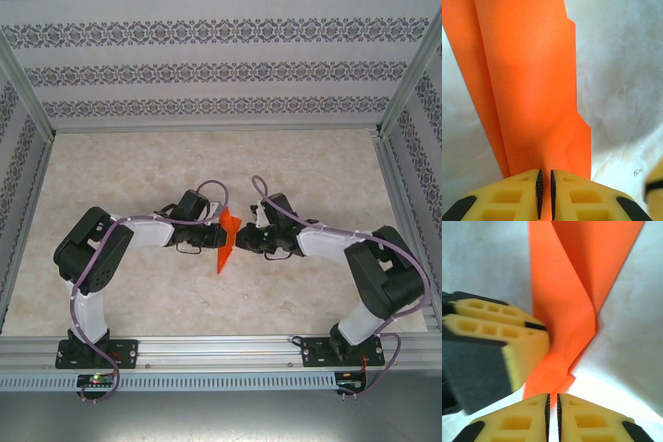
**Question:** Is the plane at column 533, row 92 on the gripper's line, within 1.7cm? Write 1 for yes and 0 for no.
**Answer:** 0

